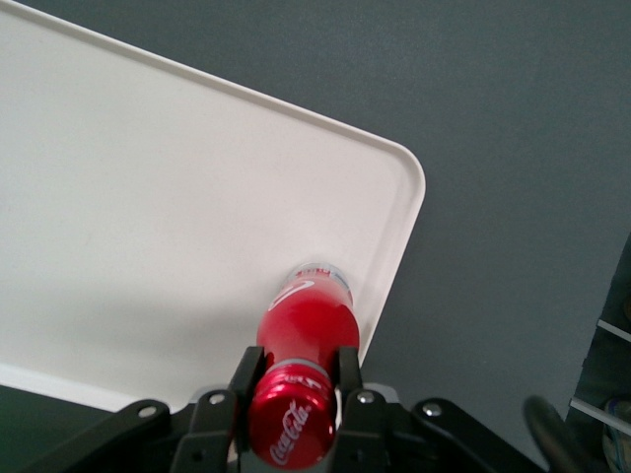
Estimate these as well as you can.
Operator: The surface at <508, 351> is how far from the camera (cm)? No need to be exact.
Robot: 33 centimeters.
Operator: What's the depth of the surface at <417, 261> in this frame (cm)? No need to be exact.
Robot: 31 centimeters.
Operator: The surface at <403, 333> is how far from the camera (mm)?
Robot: 313 millimeters.
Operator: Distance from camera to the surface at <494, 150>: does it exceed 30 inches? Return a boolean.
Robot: False
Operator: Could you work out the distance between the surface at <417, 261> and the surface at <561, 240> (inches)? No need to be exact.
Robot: 5 inches.
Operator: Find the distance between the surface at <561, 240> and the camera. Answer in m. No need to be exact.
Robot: 0.32 meters.
